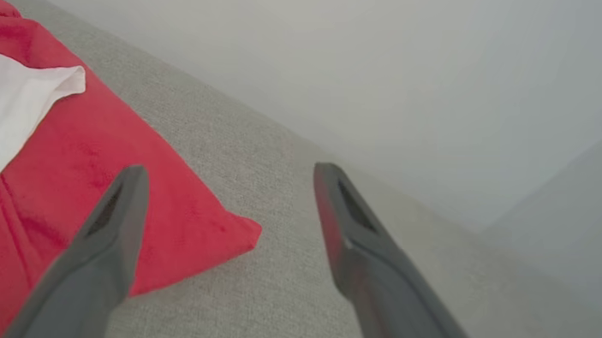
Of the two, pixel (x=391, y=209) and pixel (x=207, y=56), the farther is pixel (x=207, y=56).
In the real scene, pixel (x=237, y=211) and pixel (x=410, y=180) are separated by 0.548 m, point to point.
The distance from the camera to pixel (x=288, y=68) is 0.624 m.
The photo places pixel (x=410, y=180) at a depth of 0.795 m.
